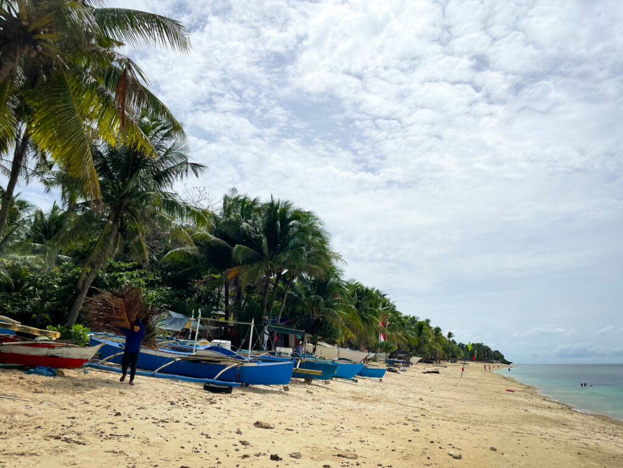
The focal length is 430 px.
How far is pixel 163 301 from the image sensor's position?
2784 cm

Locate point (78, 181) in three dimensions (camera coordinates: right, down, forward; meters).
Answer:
(-7.29, -1.65, 13.30)

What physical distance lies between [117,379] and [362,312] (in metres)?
32.1

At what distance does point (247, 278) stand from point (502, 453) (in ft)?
56.4

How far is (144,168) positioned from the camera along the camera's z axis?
1772 cm

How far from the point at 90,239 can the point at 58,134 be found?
1276cm

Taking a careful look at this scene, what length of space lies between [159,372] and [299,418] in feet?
20.2

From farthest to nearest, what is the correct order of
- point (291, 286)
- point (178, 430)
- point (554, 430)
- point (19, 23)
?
point (291, 286), point (554, 430), point (19, 23), point (178, 430)

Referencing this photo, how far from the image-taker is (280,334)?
29688 mm

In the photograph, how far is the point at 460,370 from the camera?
6650cm

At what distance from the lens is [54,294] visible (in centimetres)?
2217

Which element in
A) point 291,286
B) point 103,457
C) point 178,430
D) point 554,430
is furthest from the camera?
point 291,286

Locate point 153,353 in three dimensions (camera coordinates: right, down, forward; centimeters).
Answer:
(-503, 377, 1350)

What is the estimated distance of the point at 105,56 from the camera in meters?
9.45

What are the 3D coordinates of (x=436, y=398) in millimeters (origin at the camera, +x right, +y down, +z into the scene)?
(5961, 7846, 20281)

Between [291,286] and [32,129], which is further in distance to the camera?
[291,286]

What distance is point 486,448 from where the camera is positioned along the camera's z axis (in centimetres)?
874

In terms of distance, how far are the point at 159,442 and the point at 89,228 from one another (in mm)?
14111

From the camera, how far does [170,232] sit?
61.2 feet

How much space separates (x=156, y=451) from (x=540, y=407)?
2146 cm

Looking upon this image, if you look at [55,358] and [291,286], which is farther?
[291,286]

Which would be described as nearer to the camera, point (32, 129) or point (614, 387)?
point (32, 129)

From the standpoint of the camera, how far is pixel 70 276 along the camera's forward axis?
21.9m
